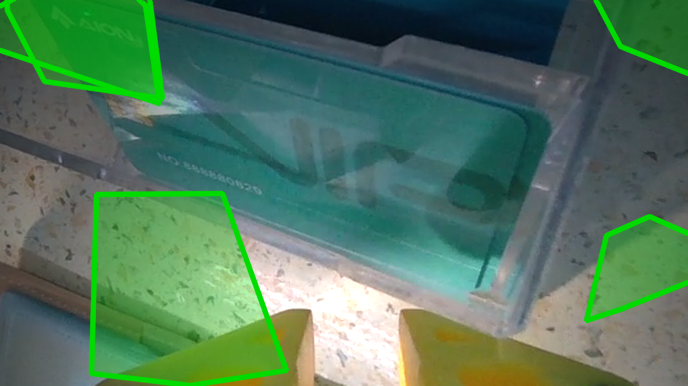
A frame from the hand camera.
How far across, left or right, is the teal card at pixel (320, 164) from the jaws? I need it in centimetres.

left 0.6

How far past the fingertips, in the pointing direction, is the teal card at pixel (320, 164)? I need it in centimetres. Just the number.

1.1

